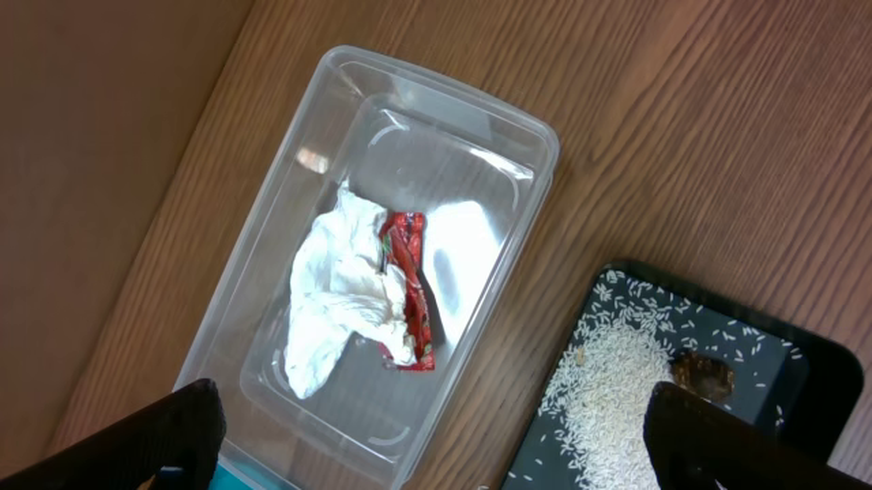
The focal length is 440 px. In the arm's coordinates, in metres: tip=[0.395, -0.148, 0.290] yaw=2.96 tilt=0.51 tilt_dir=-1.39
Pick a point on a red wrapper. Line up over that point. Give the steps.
Red wrapper: at (401, 236)
Where the gripper would land: (499, 298)
Offset right in the image: about -0.084 m
Offset up in the image: about 0.055 m
Image right, in the arm's axes = (cos(yaw), sin(yaw)) = (cos(2.96), sin(2.96)) = (-0.984, 0.181)
Image up, in the arm's axes = (-sin(yaw), cos(yaw)) = (-0.181, -0.984)
Move = offset right * image right + offset up * image up = -0.084 * (-0.984, 0.181) + 0.055 * (-0.181, -0.984) = (0.073, -0.069) m
New position = tip + move = (0.395, -0.148) + (0.073, -0.069) = (0.468, -0.217) m
Distance to move = sqrt(0.073^2 + (-0.069)^2) = 0.100 m
Lined up to begin with (within 0.02 m)? 0.100 >= 0.02, so no
